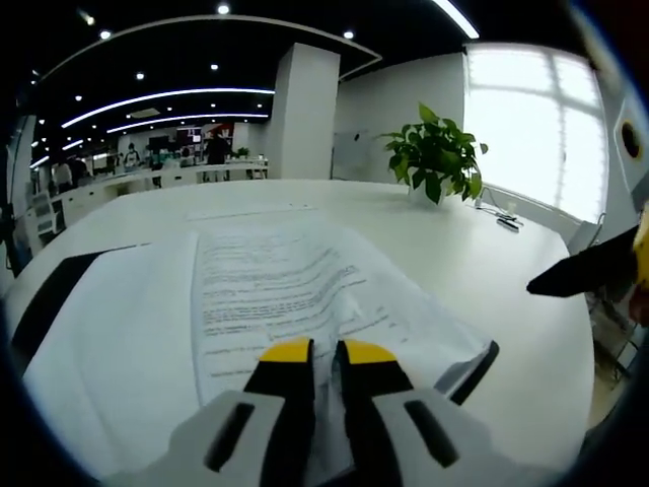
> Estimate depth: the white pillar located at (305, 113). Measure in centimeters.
240.9
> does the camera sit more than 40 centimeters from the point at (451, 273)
No.
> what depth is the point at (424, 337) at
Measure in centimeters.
12.4
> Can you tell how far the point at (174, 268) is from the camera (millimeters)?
177
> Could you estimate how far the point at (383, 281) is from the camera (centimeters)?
18.0
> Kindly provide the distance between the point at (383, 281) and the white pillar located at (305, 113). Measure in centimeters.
284.3
